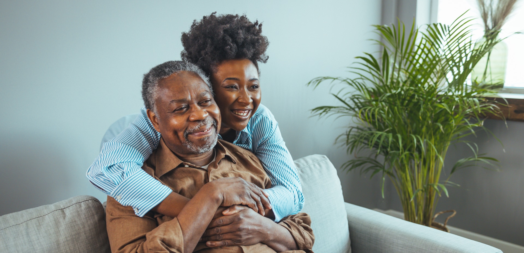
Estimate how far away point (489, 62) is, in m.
2.385
